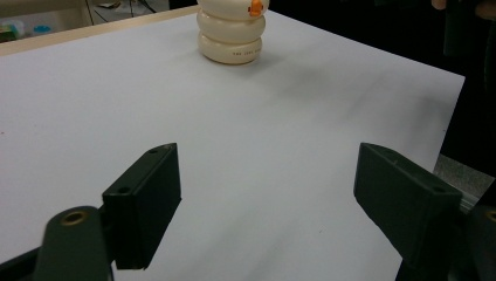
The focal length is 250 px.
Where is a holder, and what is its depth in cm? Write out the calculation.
Location: (232, 31)
Opposite edges: (199, 32), (262, 32)
Size in pixels = 262 - 199 = 63 px
Real size ≈ 9.0 cm
Distance = focal length · real size / size in pixels = 250 · 9.0 / 63 = 35.7 cm
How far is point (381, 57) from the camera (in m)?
0.473
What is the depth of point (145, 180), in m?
0.071
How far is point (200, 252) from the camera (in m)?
0.174
